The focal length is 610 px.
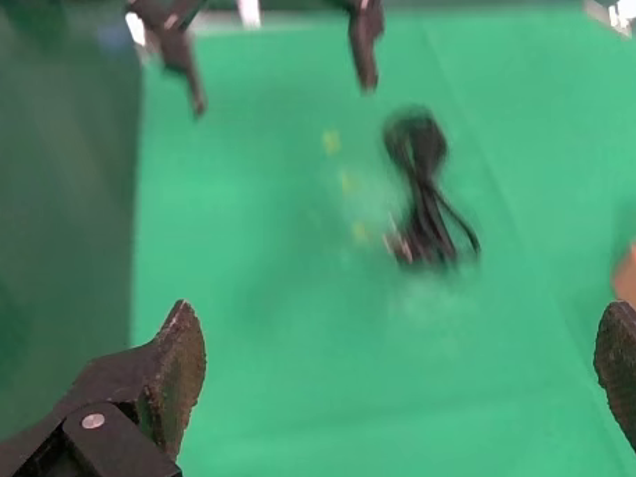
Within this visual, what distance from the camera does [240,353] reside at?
45.0 centimetres

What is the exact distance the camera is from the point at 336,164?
0.588m

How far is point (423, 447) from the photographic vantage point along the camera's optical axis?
0.405 m

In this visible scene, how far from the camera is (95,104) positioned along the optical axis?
178.9 centimetres

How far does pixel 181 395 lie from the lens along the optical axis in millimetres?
126

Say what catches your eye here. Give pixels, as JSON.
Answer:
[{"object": "data cable", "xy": [425, 200]}]

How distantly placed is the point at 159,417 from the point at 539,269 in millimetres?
459

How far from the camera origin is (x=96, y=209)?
4.989ft

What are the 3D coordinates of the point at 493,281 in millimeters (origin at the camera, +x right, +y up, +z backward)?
(148, -37, -504)

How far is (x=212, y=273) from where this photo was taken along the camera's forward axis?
498 mm

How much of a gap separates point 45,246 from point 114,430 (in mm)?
1460

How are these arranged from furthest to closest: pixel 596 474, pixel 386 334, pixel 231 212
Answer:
pixel 231 212 → pixel 386 334 → pixel 596 474

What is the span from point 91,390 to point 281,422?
321 millimetres

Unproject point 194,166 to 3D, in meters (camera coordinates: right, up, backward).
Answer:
(-0.114, 0.066, -0.579)

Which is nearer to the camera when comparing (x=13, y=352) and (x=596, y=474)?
(x=596, y=474)

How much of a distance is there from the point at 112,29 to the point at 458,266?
1860mm

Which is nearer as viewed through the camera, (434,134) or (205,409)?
(205,409)

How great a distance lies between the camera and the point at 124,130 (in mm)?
1722
